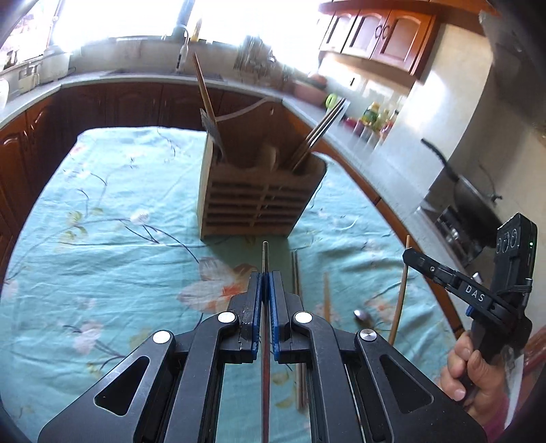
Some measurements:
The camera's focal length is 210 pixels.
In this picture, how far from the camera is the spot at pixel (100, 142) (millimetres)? Roughly 350 millimetres.
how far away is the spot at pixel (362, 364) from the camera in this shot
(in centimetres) The spot at pixel (362, 364) sits about 5.2 centimetres away.
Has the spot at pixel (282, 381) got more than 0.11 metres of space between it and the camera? Yes
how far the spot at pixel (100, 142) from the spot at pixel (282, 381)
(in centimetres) Straight line: 55.5 centimetres.
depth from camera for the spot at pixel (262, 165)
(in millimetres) It's about 233 millimetres away.
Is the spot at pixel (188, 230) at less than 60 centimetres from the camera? Yes
